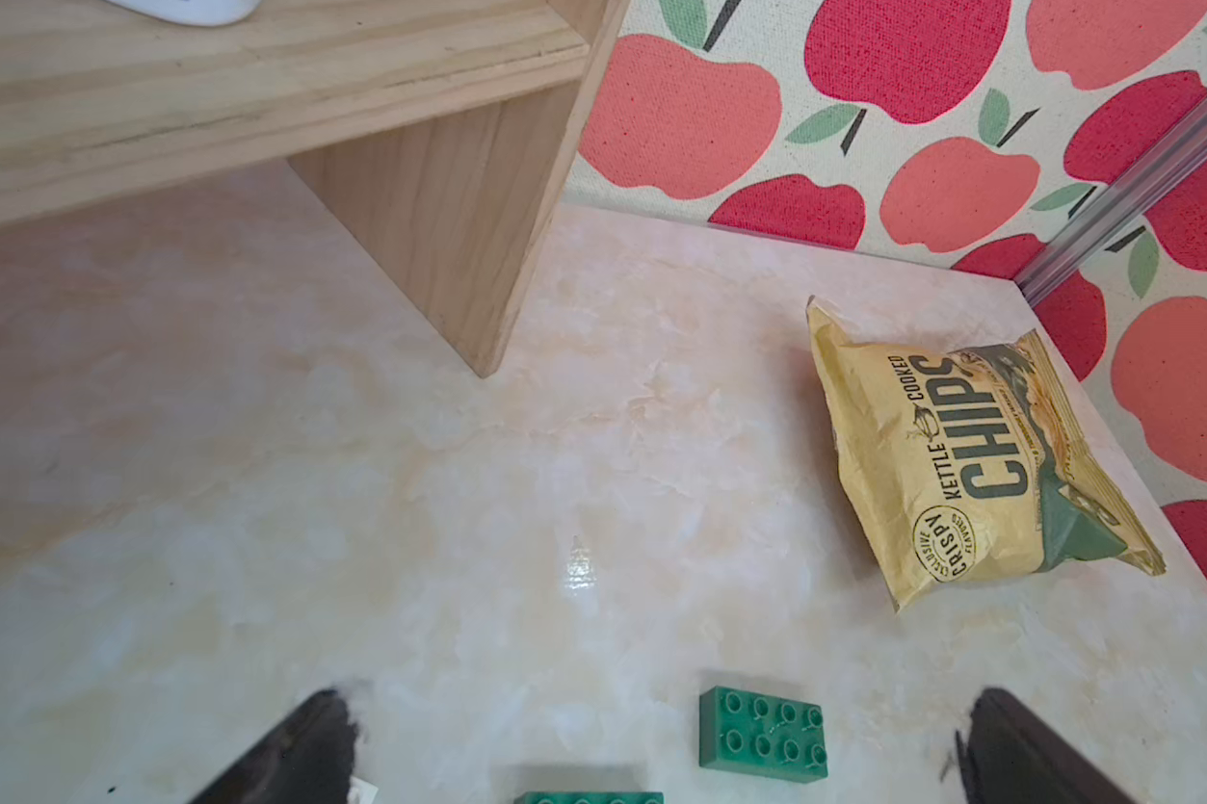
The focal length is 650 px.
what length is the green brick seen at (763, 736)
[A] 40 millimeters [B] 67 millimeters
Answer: [B]
